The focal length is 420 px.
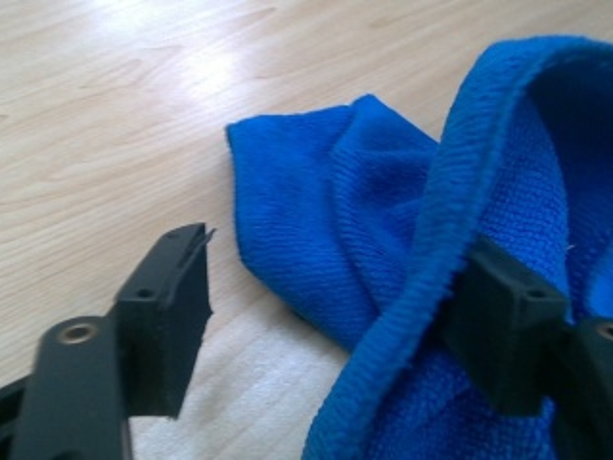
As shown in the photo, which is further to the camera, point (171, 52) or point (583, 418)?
point (171, 52)

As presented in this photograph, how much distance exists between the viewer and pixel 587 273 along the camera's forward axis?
0.415ft

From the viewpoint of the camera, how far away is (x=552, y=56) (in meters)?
0.092

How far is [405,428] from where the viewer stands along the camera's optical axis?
0.091m

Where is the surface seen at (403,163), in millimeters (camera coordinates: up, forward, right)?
(26, 164, 37)

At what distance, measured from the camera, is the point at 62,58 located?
21.6 cm

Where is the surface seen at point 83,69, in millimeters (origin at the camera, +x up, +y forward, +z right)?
(86, 212, -119)

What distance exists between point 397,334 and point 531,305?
26 mm

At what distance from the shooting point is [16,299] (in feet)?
0.453

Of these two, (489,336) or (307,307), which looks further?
(307,307)

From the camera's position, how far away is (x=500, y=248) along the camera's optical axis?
0.088 metres

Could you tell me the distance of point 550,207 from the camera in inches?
4.16

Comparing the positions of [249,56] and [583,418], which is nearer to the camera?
[583,418]

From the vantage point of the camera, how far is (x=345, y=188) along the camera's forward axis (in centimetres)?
15.4

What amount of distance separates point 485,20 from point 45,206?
28.7cm

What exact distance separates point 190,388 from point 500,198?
0.344 ft

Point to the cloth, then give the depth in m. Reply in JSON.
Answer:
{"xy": [366, 240], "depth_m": 0.136}

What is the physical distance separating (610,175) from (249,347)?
117mm
